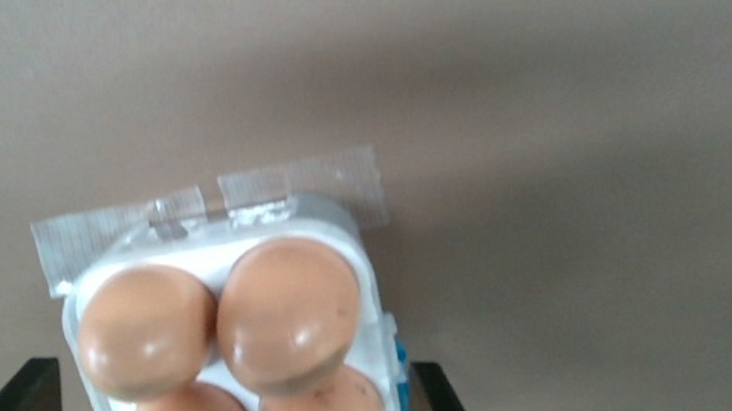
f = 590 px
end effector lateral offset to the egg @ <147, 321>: 2.6 centimetres left
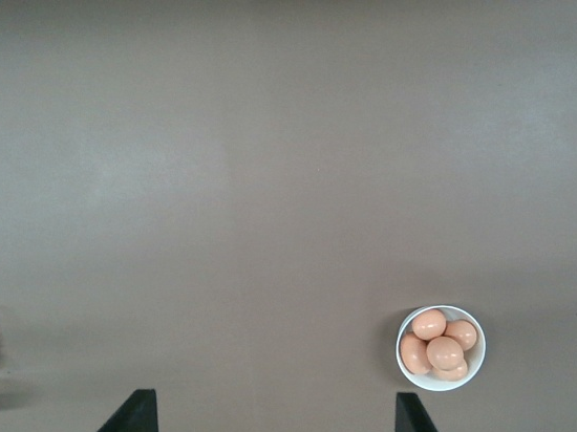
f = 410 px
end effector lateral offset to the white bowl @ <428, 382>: 17.7 centimetres right
